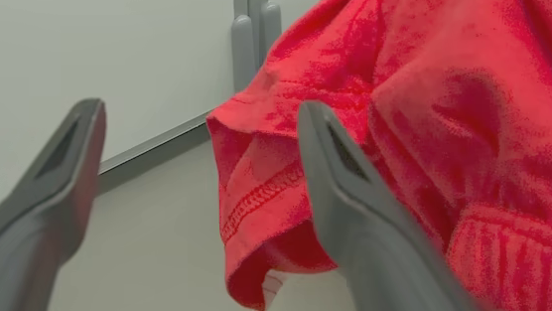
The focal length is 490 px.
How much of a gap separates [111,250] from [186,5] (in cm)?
37.6

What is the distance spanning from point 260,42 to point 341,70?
0.705 meters

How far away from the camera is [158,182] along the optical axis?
808 mm

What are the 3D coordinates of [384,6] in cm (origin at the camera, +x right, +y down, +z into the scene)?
(2.8, -3.8, 12.6)

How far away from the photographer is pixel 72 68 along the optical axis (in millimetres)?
601

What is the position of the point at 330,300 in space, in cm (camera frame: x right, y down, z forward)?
(6.5, 18.1, 66.2)

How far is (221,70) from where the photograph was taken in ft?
2.607

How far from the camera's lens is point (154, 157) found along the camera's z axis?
85.3 centimetres

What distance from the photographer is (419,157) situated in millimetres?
113

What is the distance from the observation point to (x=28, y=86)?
0.570m

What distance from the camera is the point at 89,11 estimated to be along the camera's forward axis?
0.576 metres

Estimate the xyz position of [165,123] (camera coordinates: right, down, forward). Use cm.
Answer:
(-17.7, -5.1, 76.8)

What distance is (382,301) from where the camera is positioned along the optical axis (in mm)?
72

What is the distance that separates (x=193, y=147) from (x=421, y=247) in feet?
2.672

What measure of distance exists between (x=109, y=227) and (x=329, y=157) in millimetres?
699

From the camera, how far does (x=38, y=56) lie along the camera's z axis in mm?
558
